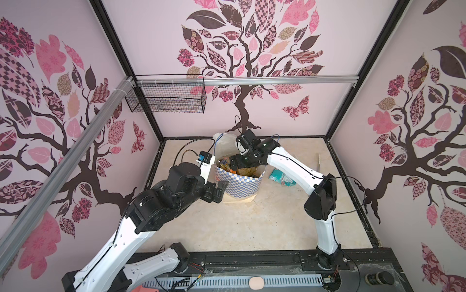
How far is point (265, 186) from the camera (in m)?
0.99
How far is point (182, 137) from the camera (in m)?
1.25
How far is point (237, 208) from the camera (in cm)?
91.9
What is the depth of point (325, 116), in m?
1.18
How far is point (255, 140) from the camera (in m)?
0.67
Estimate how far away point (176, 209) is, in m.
0.41
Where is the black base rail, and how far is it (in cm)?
(347, 274), 74.0 cm
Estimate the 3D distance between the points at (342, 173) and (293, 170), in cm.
73.7
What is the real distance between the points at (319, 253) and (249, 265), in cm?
29.5
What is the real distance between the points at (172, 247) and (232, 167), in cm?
38.2
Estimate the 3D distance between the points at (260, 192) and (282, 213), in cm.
15.6
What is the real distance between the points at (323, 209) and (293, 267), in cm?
38.1
